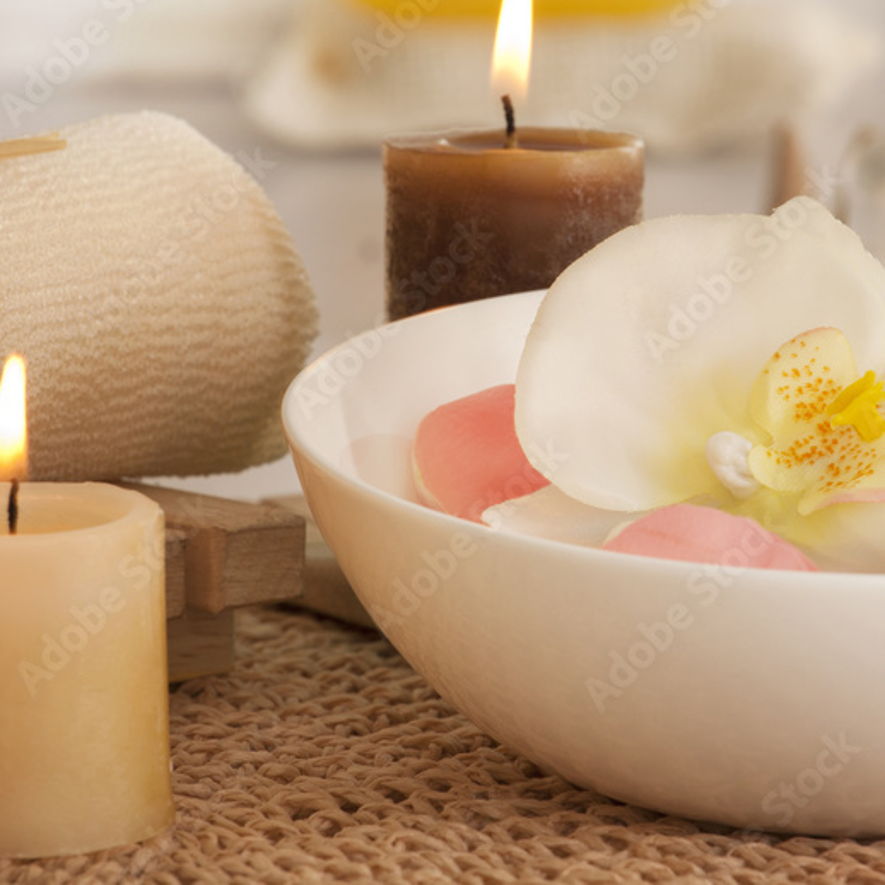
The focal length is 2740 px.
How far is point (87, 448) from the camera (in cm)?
53.8
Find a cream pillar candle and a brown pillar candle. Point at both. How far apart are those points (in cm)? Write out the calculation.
Cream pillar candle: pixel (16, 672), depth ≈ 45.4 cm
Brown pillar candle: pixel (501, 209), depth ≈ 53.7 cm
Offset across the image ≈ 11.2 cm
Depth offset = 53.7 - 45.4 = 8.3 cm
Total distance = sqrt(offset across the image^2 + depth offset^2) = sqrt(11.2^2 + 8.3^2) = 13.9 cm
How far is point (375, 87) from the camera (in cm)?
105.5
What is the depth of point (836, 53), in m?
1.057
